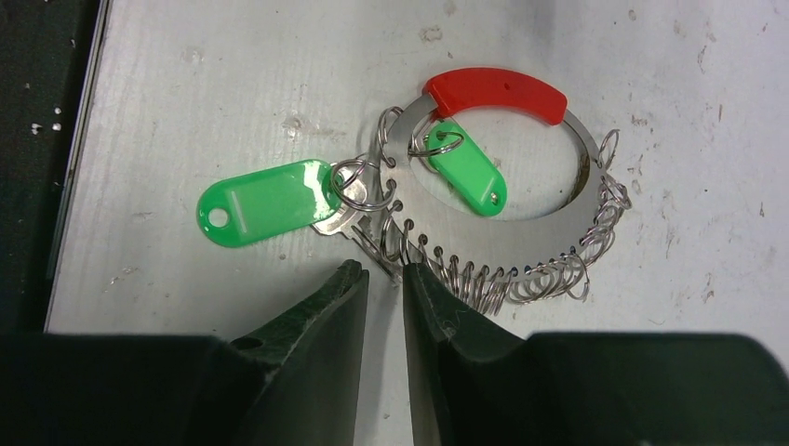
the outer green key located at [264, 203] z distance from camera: 5.3 in
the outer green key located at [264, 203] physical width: 0.9 in
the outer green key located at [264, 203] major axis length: 1.8 in
